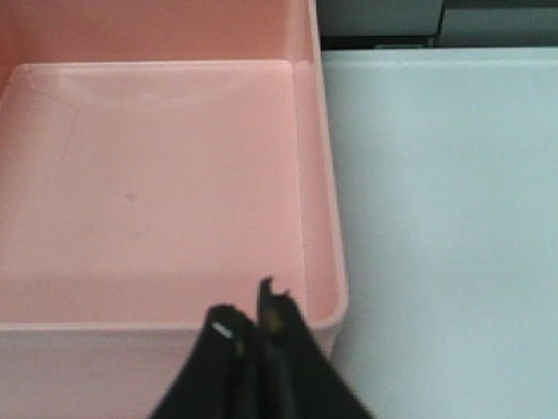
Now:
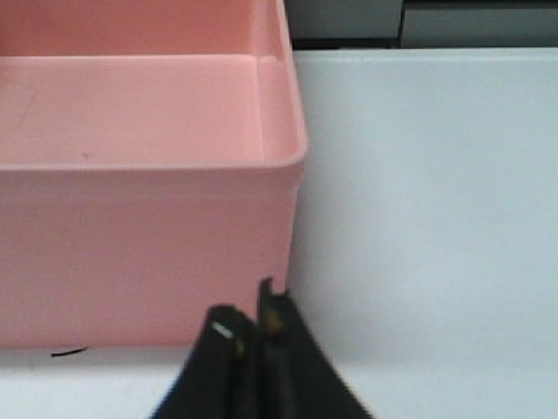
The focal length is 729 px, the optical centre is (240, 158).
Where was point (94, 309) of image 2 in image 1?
[149, 407]
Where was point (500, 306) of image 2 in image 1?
[523, 384]
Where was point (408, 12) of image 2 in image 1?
[448, 12]
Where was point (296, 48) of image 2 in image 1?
[330, 50]
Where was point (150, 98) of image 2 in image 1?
[188, 120]
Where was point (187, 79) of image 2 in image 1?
[224, 93]
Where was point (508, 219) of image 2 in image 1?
[536, 277]
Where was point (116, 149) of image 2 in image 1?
[158, 186]
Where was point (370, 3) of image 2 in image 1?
[409, 5]
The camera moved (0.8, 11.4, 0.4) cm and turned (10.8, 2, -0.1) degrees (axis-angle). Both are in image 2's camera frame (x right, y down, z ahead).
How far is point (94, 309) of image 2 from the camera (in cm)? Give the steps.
Match in image 1: (149, 407)
Lens distortion: small
Corrected for the turn = (149, 407) rotated by (-10.8, -2, 0.1) degrees = (113, 575)
Shift in y = 575 − 309 = 266 px
Pixels from centre = 575 − 158 = 417 px
Depth = (focal length × move down − pixels from centre × move ahead) / shift = (729 × 11.4 − 417 × 0.4) / 266 = (8310.6 − 166.8) / 266 = 8143.8 / 266 = 30.6 cm
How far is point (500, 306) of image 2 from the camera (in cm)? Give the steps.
Match in image 1: (523, 384)
Lens distortion: small
Corrected for the turn = (523, 384) rotated by (-10.8, -2, 0.1) degrees = (515, 542)
Shift in y = 542 − 306 = 236 px
Pixels from centre = 542 − 158 = 384 px
Depth = (focal length × move down − pixels from centre × move ahead) / shift = (729 × 11.4 − 384 × 0.4) / 236 = (8310.6 − 153.6) / 236 = 8157 / 236 = 34.6 cm
